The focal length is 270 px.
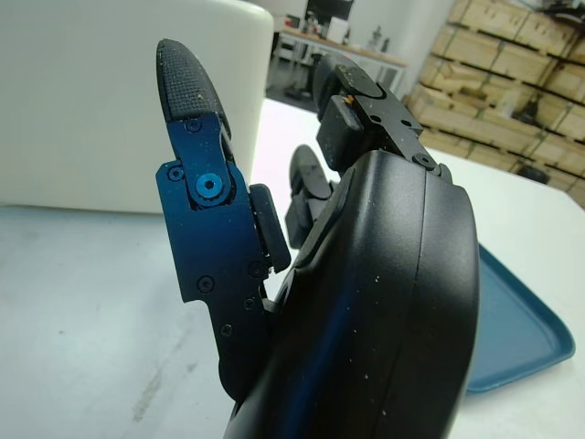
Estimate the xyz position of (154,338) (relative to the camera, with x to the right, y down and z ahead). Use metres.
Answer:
(-0.078, 0.076, 0.167)

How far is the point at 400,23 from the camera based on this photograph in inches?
118.37

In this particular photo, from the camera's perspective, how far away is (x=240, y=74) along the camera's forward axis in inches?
6.99

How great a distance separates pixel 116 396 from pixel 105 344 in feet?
0.102

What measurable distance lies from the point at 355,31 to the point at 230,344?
366.1 cm

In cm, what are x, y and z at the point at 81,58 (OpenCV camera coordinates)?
(-12.3, -9.6, 16.6)

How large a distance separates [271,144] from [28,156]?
0.262 m

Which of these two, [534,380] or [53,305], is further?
[534,380]

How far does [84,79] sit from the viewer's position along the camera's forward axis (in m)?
0.173

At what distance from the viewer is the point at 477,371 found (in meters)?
0.194

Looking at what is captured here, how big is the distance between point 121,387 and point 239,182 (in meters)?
0.144

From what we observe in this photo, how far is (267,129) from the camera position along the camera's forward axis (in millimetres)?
432

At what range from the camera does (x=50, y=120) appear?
0.184 m

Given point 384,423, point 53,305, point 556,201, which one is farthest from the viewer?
point 556,201

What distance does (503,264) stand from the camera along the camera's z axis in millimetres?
279

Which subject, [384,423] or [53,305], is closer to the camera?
[384,423]

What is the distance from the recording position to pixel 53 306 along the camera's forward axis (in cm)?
16.7

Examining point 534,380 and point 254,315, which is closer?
point 254,315

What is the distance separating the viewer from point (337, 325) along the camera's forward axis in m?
0.052

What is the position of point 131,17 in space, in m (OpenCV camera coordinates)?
(-0.087, -0.114, 0.156)

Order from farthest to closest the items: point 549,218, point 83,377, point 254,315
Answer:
point 549,218, point 83,377, point 254,315

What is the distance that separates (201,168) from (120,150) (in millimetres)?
175

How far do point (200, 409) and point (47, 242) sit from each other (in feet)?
0.541
